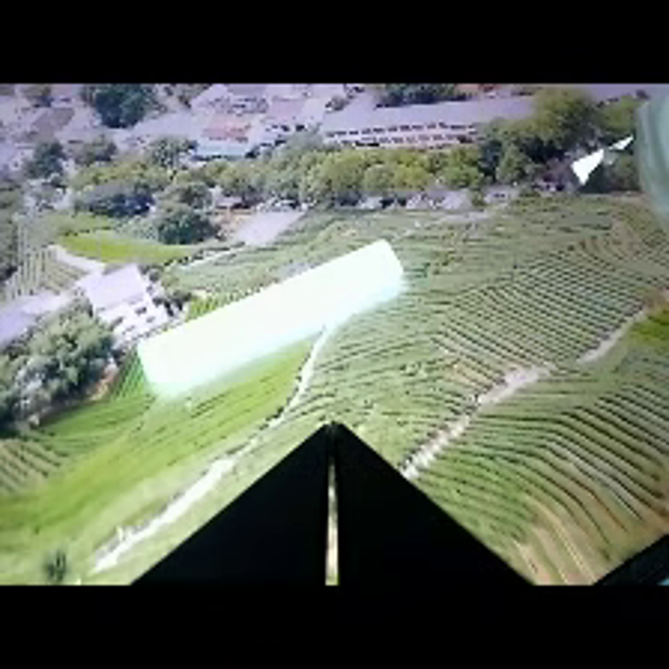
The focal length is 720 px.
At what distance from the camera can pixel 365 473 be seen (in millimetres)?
143
